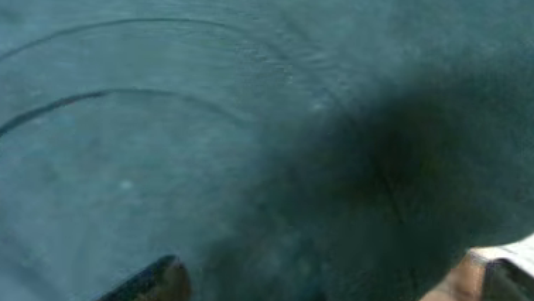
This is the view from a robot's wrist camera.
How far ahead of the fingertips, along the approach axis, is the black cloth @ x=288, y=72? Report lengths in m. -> 0.050 metres
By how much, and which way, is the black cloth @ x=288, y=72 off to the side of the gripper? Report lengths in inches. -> Left: 0.5 inches
